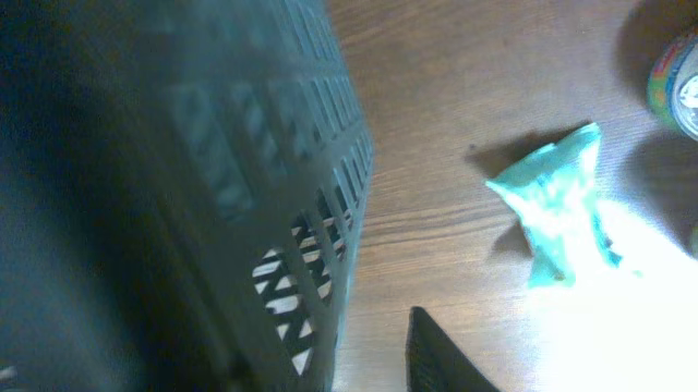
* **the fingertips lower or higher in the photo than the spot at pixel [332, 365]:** Higher.
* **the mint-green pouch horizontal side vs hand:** Right.
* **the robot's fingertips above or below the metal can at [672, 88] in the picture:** Below.
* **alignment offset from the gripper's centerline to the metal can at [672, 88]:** 197 mm to the right, 41 mm up.
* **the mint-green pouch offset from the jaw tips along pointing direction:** 151 mm.
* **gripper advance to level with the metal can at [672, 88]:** 150 mm.
